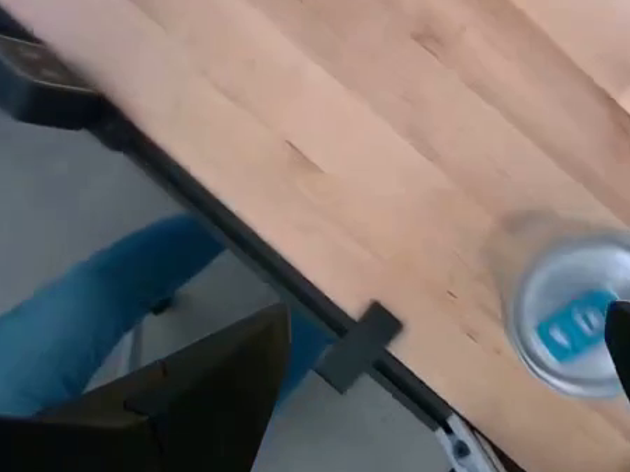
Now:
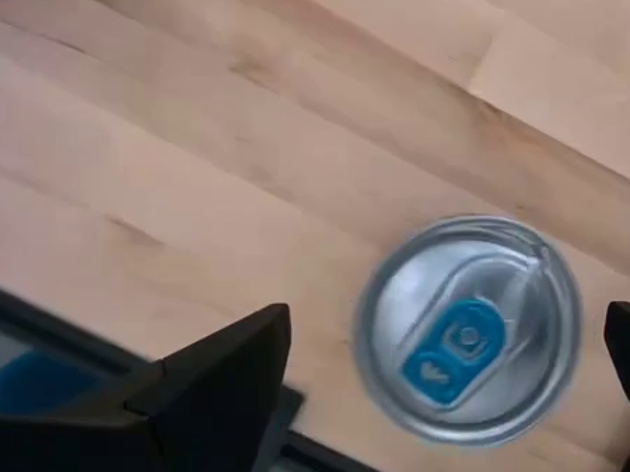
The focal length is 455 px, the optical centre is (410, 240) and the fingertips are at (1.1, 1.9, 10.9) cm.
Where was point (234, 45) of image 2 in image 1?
[419, 15]
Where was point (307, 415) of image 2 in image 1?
[402, 341]
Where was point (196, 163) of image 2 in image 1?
[364, 111]
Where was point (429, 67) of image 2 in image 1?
[585, 71]
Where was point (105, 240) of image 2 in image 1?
[279, 157]
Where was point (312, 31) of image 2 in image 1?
[490, 16]
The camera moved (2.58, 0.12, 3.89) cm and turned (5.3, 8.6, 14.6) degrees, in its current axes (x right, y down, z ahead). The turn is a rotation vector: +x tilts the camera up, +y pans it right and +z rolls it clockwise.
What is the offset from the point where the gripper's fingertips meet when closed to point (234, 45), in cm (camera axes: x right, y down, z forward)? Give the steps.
Match in image 1: (419, 15)
Lens distortion: small
Without the rotation = (419, 15) rotated by (-5.3, -8.6, -14.6) degrees = (301, 75)
Parallax in x = 301 - 234 = 67 px
Pixels from centre = 301 - 410 = -109 px
Depth = (focal length · move right - pixels from centre · move ahead) / parallax = (455 · 2.58 - (-109) · 3.89) / 67 = (1173.9 - (-424.01)) / 67 = 1597.91 / 67 = 23.8 cm
Right of the camera = (x - centre x) · depth / focal length = (234 - 410) · 23.8 / 455 = -9.2 cm
Down from the camera = (y - centre y) · depth / focal length = (45 - 240) · 23.8 / 455 = -10.2 cm
Offset = (right, down, depth) - fingertips = (-9.2, -10.2, 23.8) - (1.1, 1.9, 10.9) = (-10.3, -12.1, 12.9) cm
Is that point where the fingertips would close? no
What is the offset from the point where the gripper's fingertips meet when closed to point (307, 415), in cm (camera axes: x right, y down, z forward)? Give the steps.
Match in image 1: (402, 341)
Lens distortion: small
Without the rotation = (402, 341) rotated by (-5.3, -8.6, -14.6) degrees = (365, 395)
Parallax in x = 365 - 307 = 58 px
Pixels from centre = 365 - 410 = -45 px
Depth = (focal length · move right - pixels from centre · move ahead) / parallax = (455 · 2.58 - (-45) · 3.89) / 58 = (1173.9 - (-175.05)) / 58 = 1348.95 / 58 = 23.3 cm
Right of the camera = (x - centre x) · depth / focal length = (307 - 410) · 23.3 / 455 = -5.3 cm
Down from the camera = (y - centre y) · depth / focal length = (415 - 240) · 23.3 / 455 = 9.0 cm
Offset = (right, down, depth) - fingertips = (-5.3, 9.0, 23.3) - (1.1, 1.9, 10.9) = (-6.4, 7.1, 12.4) cm
Is that point where the fingertips would close? no
